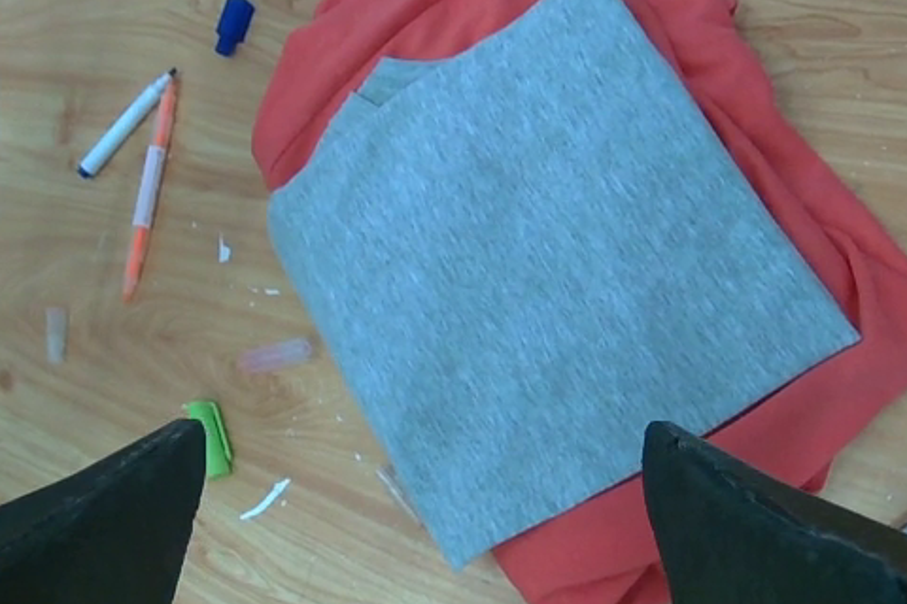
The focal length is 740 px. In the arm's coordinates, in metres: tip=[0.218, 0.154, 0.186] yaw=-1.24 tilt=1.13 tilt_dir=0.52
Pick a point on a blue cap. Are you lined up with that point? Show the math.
Blue cap: pixel (237, 10)
Spot straight below the gripper: (551, 472)
Gap right in the picture ≈ -0.175 m
Gap up in the picture ≈ 0.262 m
Picture right, in the arm's axes = (cos(yaw), sin(yaw)) = (cos(-1.24), sin(-1.24)) = (0.325, -0.946)
Picture up, in the arm's axes = (-sin(yaw), cos(yaw)) = (0.946, 0.325)
Move = gap right × picture right + gap up × picture up = -0.175 × (0.325, -0.946) + 0.262 × (0.946, 0.325) = (0.191, 0.251) m
New position = tip + move = (0.218, 0.154) + (0.191, 0.251) = (0.409, 0.405) m
Distance to move = √(0.191² + 0.251²) = 0.315 m
Lined up (within 0.02 m)? 0.315 ≥ 0.02, so no
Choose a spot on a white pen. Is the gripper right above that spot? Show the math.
White pen: pixel (150, 99)
Spot straight below the gripper: (551, 472)
Gap right in the picture ≈ -0.239 m
Gap up in the picture ≈ 0.224 m
Picture right, in the arm's axes = (cos(yaw), sin(yaw)) = (cos(-1.24), sin(-1.24)) = (0.325, -0.946)
Picture up, in the arm's axes = (-sin(yaw), cos(yaw)) = (0.946, 0.325)
Move = gap right × picture right + gap up × picture up = -0.239 × (0.325, -0.946) + 0.224 × (0.946, 0.325) = (0.134, 0.299) m
New position = tip + move = (0.218, 0.154) + (0.134, 0.299) = (0.352, 0.453) m
Distance to move = √(0.134² + 0.299²) = 0.328 m
Lined up (within 0.02 m)? 0.328 ≥ 0.02, so no
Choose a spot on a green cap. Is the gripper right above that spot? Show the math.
Green cap: pixel (220, 457)
Spot straight below the gripper: (551, 472)
Gap right in the picture ≈ -0.174 m
Gap up in the picture ≈ 0.010 m
Picture right, in the arm's axes = (cos(yaw), sin(yaw)) = (cos(-1.24), sin(-1.24)) = (0.325, -0.946)
Picture up, in the arm's axes = (-sin(yaw), cos(yaw)) = (0.946, 0.325)
Move = gap right × picture right + gap up × picture up = -0.174 × (0.325, -0.946) + 0.010 × (0.946, 0.325) = (-0.047, 0.168) m
New position = tip + move = (0.218, 0.154) + (-0.047, 0.168) = (0.171, 0.322) m
Distance to move = √((-0.047)² + 0.168²) = 0.174 m
Lined up (within 0.02 m)? 0.174 ≥ 0.02, so no
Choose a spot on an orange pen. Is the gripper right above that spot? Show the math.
Orange pen: pixel (154, 167)
Spot straight below the gripper: (551, 472)
Gap right in the picture ≈ -0.231 m
Gap up in the picture ≈ 0.178 m
Picture right, in the arm's axes = (cos(yaw), sin(yaw)) = (cos(-1.24), sin(-1.24)) = (0.325, -0.946)
Picture up, in the arm's axes = (-sin(yaw), cos(yaw)) = (0.946, 0.325)
Move = gap right × picture right + gap up × picture up = -0.231 × (0.325, -0.946) + 0.178 × (0.946, 0.325) = (0.093, 0.276) m
New position = tip + move = (0.218, 0.154) + (0.093, 0.276) = (0.311, 0.430) m
Distance to move = √(0.093² + 0.276²) = 0.291 m
Lined up (within 0.02 m)? 0.291 ≥ 0.02, so no
